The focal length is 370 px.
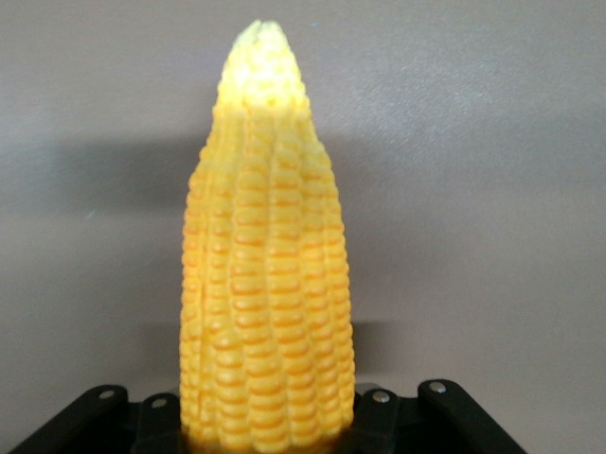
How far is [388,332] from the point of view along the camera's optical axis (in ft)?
0.56

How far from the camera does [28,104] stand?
0.15 meters

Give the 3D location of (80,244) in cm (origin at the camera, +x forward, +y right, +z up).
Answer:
(16.3, -10.1, -0.7)

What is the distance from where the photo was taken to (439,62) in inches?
5.56

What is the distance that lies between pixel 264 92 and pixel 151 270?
0.10m

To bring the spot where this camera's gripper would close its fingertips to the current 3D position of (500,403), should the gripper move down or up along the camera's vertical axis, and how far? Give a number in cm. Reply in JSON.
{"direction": "down", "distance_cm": 2.6}

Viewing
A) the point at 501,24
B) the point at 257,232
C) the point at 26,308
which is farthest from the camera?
the point at 26,308

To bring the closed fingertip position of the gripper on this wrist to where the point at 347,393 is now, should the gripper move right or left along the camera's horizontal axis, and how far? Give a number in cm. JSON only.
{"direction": "right", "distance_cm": 2.3}

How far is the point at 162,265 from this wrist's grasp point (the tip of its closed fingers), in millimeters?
69

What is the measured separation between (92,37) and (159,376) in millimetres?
153

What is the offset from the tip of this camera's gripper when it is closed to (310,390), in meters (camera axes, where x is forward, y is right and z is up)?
(-0.071, 0.012, 0.019)

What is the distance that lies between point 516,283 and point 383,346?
0.07m

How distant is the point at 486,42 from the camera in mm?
139

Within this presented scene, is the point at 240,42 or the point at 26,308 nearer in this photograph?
the point at 240,42

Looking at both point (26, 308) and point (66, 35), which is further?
point (26, 308)

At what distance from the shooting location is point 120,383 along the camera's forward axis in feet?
0.59

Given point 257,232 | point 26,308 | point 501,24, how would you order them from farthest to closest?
point 26,308 → point 501,24 → point 257,232

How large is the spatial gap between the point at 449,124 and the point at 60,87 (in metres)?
0.16

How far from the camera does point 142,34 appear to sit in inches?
5.55

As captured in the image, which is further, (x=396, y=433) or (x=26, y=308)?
(x=26, y=308)

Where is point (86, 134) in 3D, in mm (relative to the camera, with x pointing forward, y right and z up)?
(151, -91, 39)

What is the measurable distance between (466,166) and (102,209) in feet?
0.51

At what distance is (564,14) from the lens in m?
0.14

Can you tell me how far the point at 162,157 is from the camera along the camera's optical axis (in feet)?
0.50

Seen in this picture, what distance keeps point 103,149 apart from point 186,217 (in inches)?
3.10

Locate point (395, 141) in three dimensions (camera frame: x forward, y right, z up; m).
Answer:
(0.148, 0.036, 0.035)

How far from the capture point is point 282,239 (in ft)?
0.30
